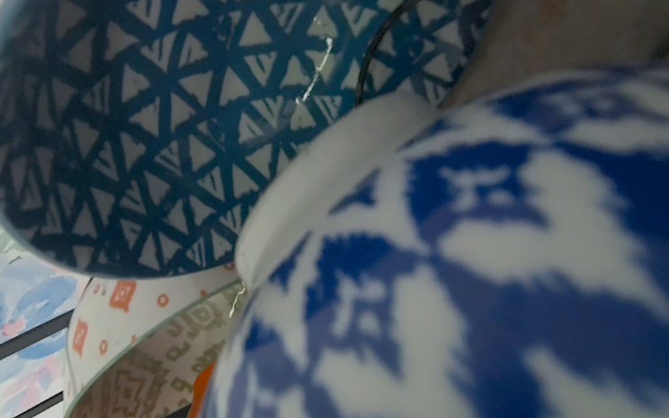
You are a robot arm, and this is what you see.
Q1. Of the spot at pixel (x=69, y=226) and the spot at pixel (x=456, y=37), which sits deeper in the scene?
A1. Given the spot at pixel (x=69, y=226) and the spot at pixel (x=456, y=37), the farther one from the lens is the spot at pixel (x=456, y=37).

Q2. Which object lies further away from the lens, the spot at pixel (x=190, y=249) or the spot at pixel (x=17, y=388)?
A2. Of the spot at pixel (x=190, y=249) and the spot at pixel (x=17, y=388), the one farther from the camera is the spot at pixel (x=17, y=388).

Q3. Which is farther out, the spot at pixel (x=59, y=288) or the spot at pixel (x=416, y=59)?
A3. Between the spot at pixel (x=59, y=288) and the spot at pixel (x=416, y=59), the one lying at greater depth is the spot at pixel (x=59, y=288).

